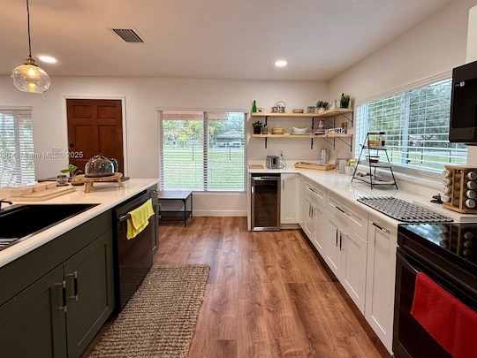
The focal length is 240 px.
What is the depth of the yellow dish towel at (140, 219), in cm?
205.5
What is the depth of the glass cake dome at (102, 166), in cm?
205.5
